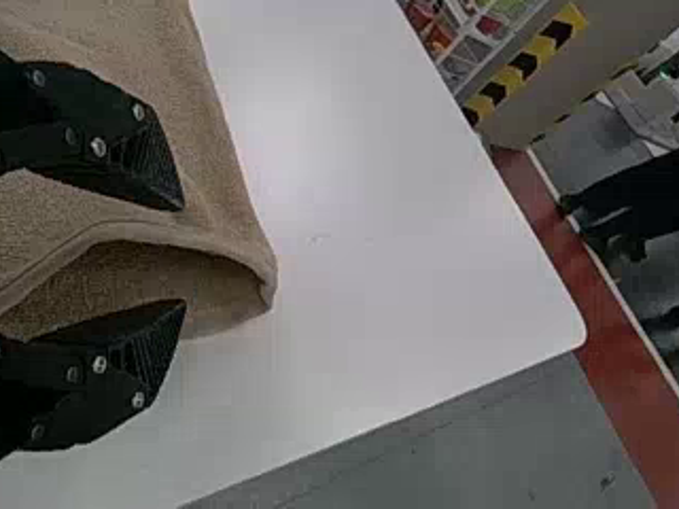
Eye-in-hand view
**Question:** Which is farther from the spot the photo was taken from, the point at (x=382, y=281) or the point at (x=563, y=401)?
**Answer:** point at (x=563, y=401)

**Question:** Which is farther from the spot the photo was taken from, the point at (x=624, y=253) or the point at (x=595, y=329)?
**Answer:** point at (x=624, y=253)

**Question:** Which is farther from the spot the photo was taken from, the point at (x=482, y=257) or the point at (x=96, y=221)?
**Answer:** point at (x=482, y=257)

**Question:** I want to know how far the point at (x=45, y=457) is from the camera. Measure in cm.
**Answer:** 18.7

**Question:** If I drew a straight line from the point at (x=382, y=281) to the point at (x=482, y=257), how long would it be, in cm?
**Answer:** 14.7

